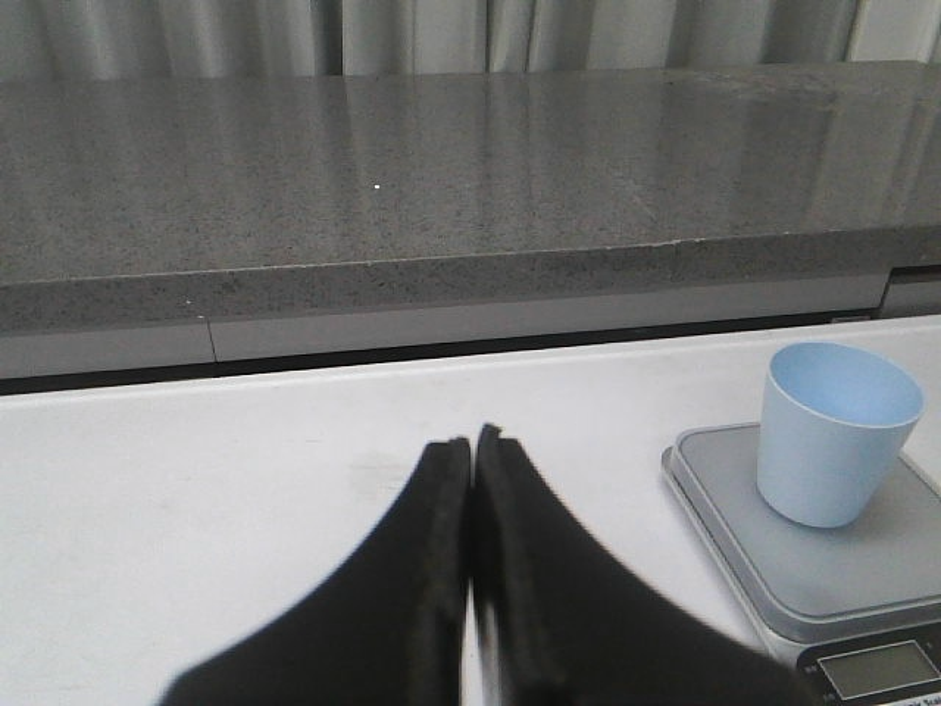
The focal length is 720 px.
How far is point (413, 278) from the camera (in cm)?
56.0
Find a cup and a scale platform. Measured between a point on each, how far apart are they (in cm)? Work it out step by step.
Cup: pixel (818, 464), depth ≈ 37.8 cm
Scale platform: pixel (812, 587), depth ≈ 37.3 cm
Offset in the image plane ≈ 6.3 cm
Depth offset = 37.8 − 37.3 = 0.5 cm
Total distance = √(offset in the image plane² + depth offset²) = √(6.3² + 0.5²) = 6.3 cm
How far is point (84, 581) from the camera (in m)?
0.41
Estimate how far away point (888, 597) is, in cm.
36.8
